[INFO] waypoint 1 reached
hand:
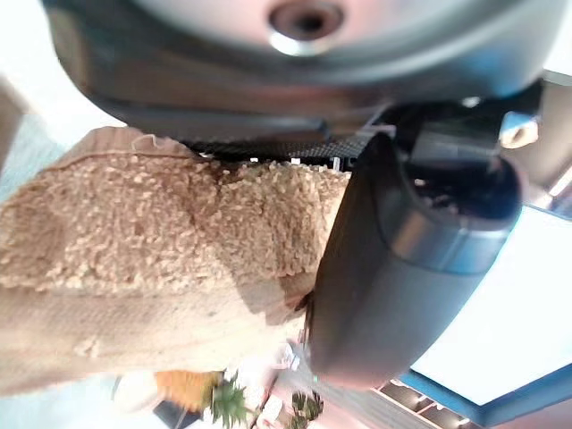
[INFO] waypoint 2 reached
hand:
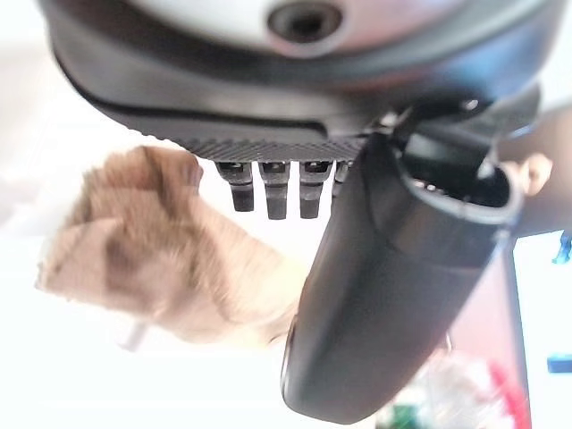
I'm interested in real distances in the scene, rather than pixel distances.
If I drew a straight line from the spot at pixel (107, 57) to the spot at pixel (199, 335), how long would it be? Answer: 5.9in
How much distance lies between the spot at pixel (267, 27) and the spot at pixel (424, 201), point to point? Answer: 1.5in
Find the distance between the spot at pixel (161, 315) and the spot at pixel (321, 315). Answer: 4.3in
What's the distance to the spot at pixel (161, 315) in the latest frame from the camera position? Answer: 5.7in
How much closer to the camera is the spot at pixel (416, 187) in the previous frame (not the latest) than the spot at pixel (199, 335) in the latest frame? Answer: 4.0in
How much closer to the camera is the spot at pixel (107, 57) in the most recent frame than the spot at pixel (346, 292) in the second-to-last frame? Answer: 1.2in
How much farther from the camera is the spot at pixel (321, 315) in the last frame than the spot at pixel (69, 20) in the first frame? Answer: 1.3in
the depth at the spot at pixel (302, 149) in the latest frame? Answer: 3.0in
